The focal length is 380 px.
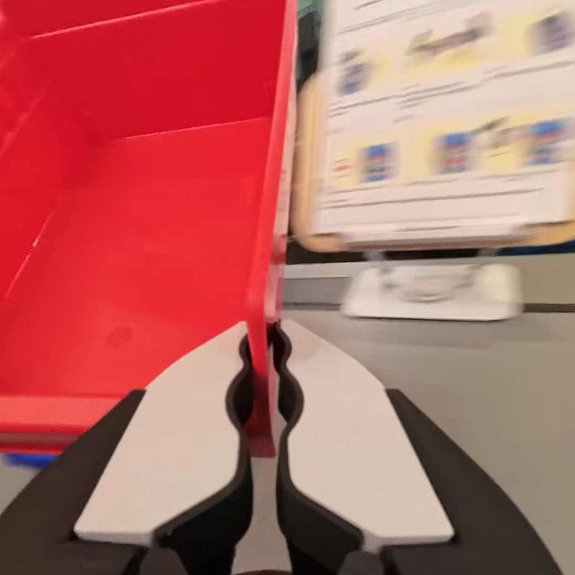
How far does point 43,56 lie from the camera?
0.994 feet

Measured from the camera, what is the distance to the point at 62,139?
0.32 m

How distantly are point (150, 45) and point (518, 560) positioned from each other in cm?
34.8

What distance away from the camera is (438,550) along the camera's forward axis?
2.21 inches

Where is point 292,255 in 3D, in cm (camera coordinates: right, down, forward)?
(2.0, -17.4, 267.8)

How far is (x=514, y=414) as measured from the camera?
14.65 inches

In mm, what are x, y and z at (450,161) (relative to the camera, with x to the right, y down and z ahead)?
(183, -134, 484)

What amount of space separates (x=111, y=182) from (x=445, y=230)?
351mm

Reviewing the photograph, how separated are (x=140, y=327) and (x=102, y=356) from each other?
0.03 meters

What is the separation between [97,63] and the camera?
0.31 metres

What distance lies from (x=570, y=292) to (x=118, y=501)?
636 mm

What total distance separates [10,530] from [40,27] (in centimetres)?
34.7

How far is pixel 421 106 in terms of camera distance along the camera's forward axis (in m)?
0.50

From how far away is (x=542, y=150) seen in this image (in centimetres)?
45.1

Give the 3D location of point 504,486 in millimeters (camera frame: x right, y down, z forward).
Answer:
(180, 169, 305)

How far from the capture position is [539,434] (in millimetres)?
347

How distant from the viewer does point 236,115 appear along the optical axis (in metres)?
0.33
